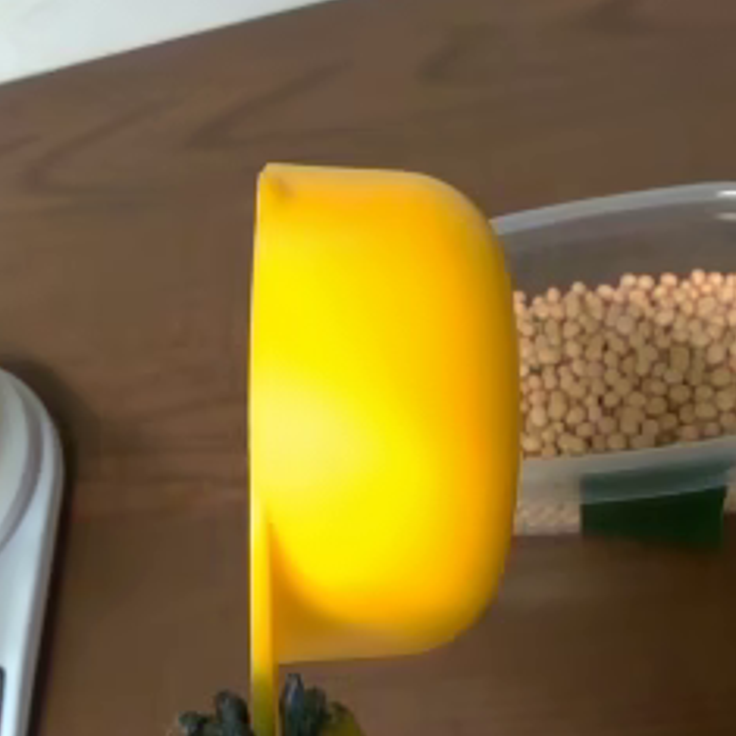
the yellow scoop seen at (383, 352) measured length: 2.1 inches
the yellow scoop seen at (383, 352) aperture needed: 1.1 inches
